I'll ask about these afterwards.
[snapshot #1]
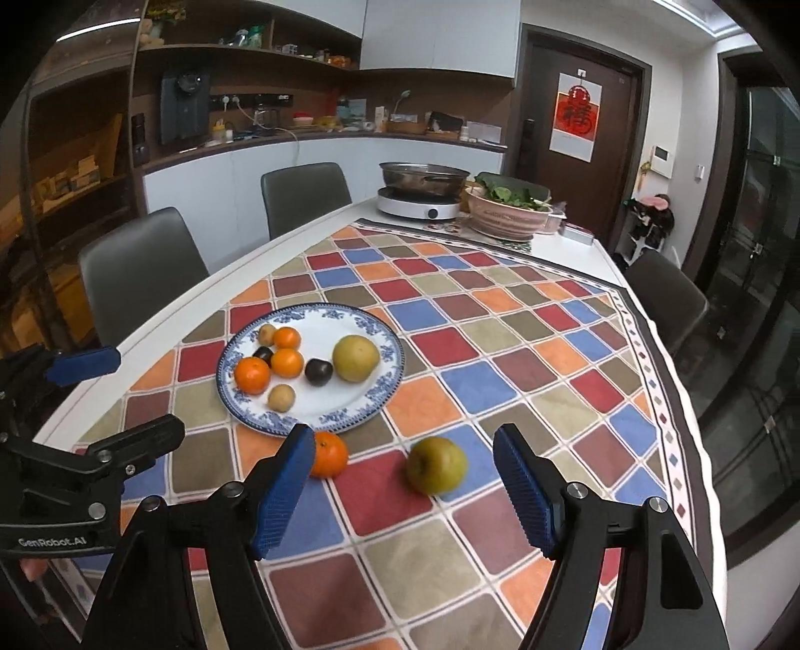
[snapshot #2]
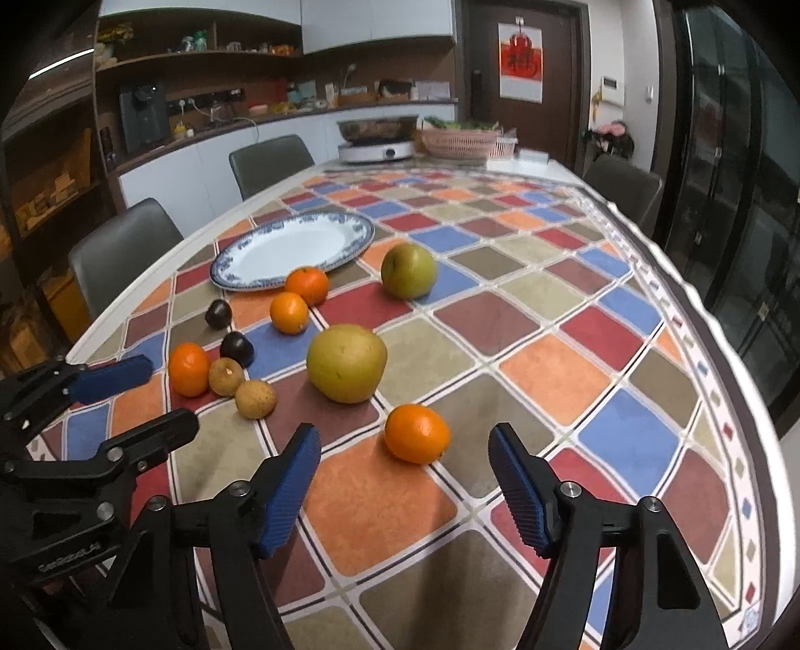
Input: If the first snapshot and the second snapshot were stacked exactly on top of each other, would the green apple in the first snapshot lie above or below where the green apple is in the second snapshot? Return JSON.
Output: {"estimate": "below"}
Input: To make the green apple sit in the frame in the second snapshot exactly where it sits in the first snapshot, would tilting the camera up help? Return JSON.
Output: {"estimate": "yes"}
